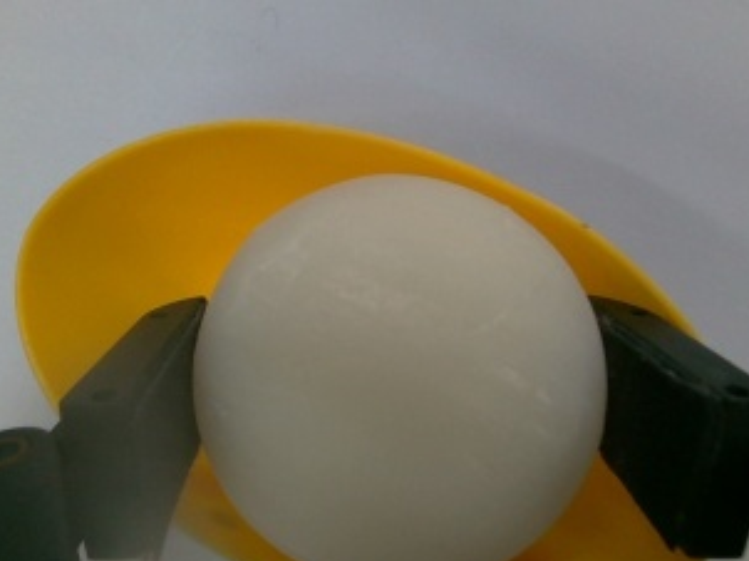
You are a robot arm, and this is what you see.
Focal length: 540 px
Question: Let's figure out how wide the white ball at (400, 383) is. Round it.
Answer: About 6 centimetres

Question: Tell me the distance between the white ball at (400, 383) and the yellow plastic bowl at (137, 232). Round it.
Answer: About 7 centimetres

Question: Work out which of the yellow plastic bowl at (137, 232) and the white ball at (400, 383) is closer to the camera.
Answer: The white ball

